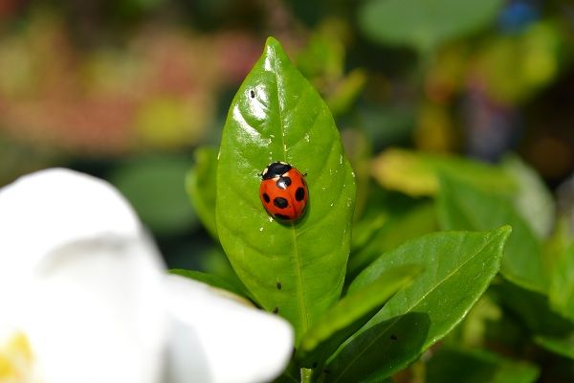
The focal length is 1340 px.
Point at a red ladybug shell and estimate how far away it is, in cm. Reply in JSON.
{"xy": [283, 191], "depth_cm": 15.2}
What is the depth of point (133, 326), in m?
0.13
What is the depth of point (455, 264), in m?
0.16
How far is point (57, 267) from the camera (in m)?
0.14
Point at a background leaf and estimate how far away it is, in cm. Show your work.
Location: (242, 218)
Edges: (268, 40), (299, 339)
Apparent size = √((299 - 268)² + (339 - 40)²) = 301 px
True size ≈ 3.6 cm
Depth = focal length · true size / apparent size = 1340 · 3.6 / 301 = 16.0 cm
